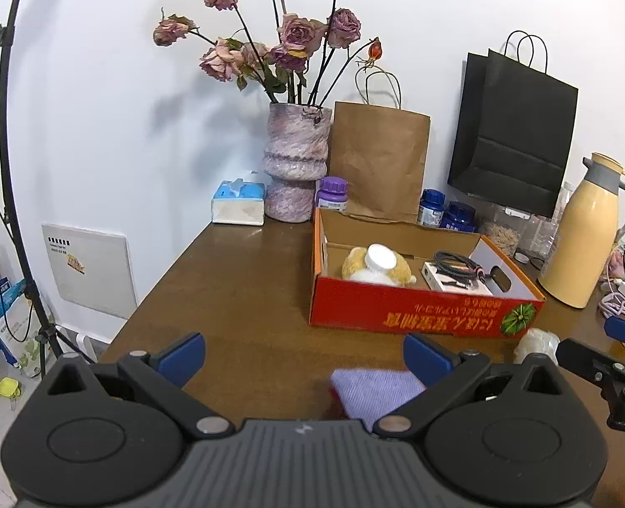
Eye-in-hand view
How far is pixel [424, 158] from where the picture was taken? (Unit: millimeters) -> 607mm from the camera.
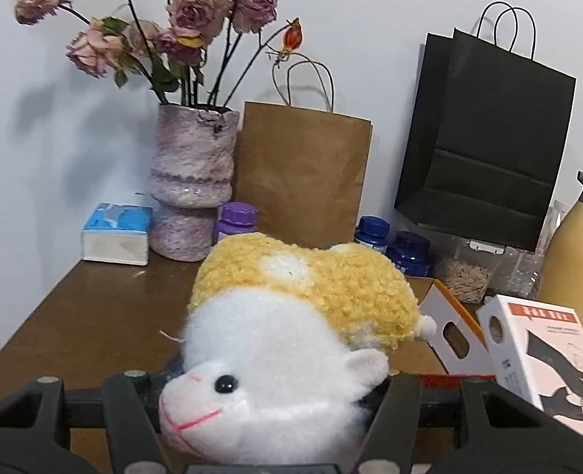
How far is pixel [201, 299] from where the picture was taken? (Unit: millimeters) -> 131mm from the camera.
